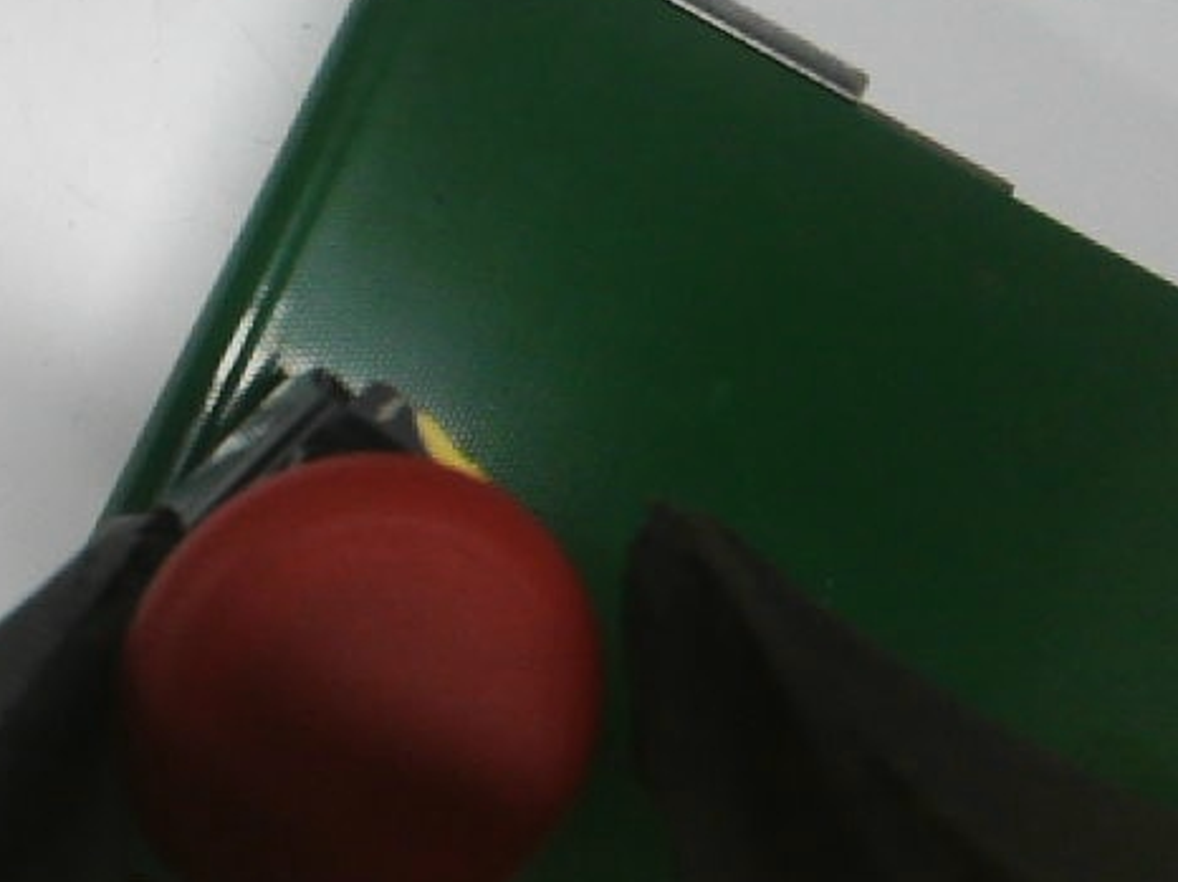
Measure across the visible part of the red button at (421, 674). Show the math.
Actual size ~ 3.9 cm
Edges: (133, 747), (591, 631)
Size in pixels = sqrt((591 - 133)**2 + (747 - 631)**2) = 472 px
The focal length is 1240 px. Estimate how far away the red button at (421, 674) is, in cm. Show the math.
Depth = focal length * actual size / size in pixels = 1240 * 3.9 / 472 = 10.2 cm
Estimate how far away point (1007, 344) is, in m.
0.20
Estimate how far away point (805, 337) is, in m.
0.20
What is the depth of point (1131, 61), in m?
0.30
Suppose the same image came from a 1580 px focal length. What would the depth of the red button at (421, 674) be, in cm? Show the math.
Depth = focal length * actual size / size in pixels = 1580 * 3.9 / 472 = 13.1 cm
